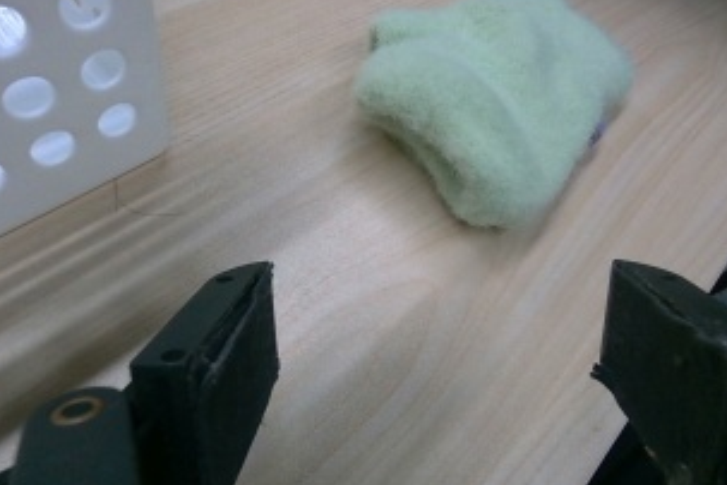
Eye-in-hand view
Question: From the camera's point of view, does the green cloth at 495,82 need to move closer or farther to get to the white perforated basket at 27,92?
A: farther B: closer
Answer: B: closer

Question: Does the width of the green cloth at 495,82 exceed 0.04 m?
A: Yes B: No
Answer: A: Yes

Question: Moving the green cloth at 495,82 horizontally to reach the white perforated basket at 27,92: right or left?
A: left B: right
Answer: A: left

